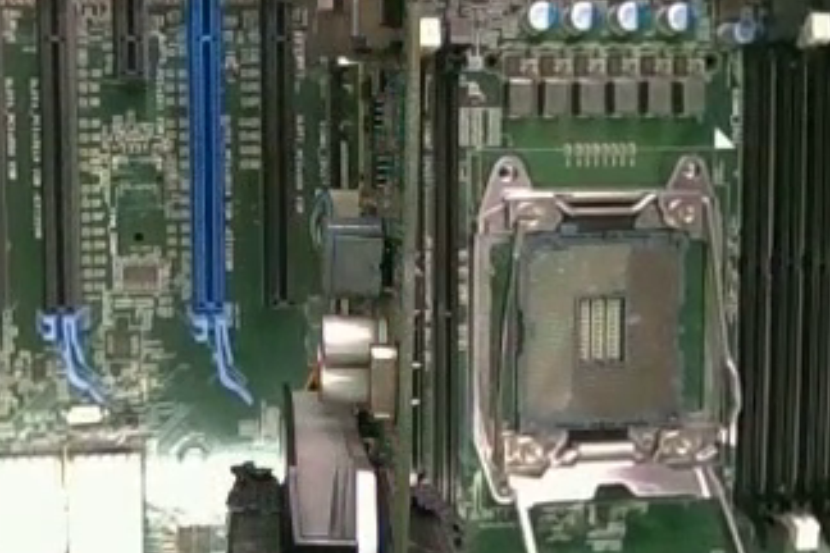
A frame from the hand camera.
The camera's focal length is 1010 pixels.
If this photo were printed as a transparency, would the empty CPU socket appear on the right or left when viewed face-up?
right
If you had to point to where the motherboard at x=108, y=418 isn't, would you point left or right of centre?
right
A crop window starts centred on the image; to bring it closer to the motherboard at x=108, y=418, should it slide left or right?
left
